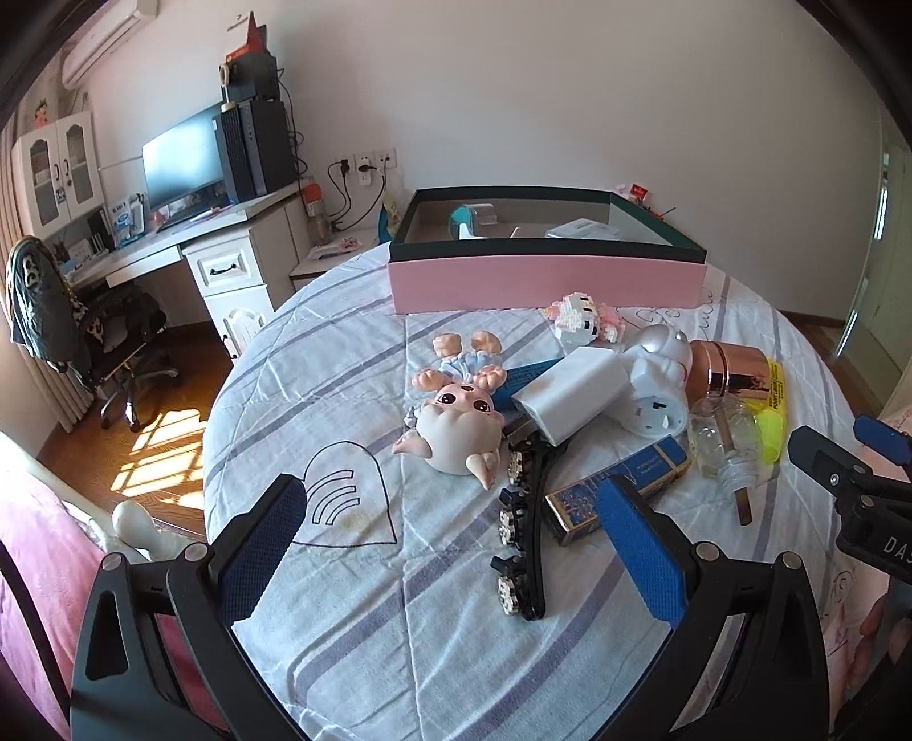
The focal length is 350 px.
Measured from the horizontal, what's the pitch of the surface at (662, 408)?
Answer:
83°
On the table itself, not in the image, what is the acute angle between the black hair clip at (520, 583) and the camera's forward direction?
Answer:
17°
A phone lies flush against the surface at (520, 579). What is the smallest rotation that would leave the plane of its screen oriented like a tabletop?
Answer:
19°
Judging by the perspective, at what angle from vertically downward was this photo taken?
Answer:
51°
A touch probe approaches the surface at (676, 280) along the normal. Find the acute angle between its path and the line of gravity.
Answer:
89°
